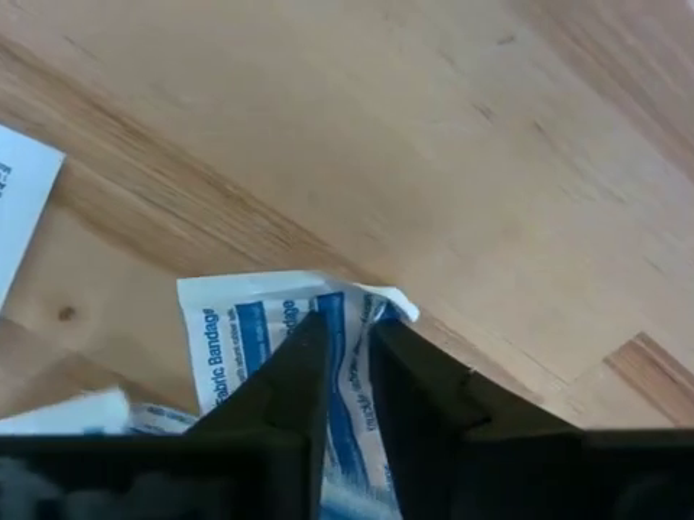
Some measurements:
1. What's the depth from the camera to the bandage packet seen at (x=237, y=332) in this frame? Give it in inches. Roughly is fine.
around 4 in
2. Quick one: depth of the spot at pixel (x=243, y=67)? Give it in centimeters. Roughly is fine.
around 7 cm
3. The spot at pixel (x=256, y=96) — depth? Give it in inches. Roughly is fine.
around 3 in
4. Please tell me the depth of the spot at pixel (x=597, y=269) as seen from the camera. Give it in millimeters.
around 101 mm
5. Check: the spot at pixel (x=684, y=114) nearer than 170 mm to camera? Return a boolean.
true
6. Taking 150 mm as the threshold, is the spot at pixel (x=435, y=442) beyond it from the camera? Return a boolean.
false
